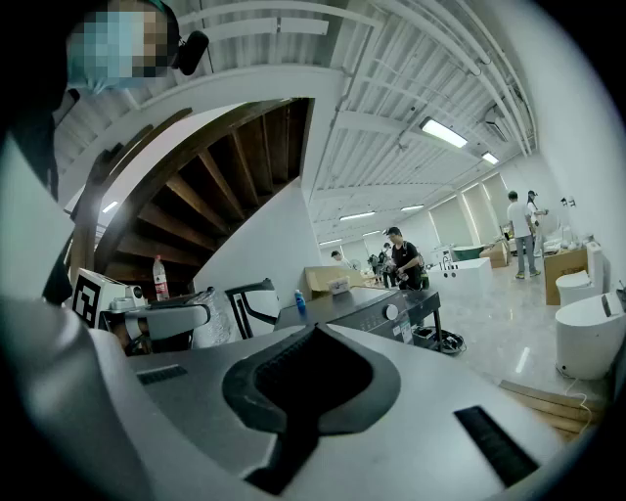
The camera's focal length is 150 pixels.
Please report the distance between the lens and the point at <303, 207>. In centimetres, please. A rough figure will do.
Its depth is about 217 centimetres.

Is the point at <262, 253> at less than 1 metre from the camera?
no

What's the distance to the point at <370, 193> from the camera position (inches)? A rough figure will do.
About 134 inches.

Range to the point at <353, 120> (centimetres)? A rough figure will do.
Close to 130 centimetres.

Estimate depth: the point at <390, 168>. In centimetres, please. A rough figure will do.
It's about 263 centimetres away.

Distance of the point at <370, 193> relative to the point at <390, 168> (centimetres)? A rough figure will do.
About 85 centimetres, straight-line.

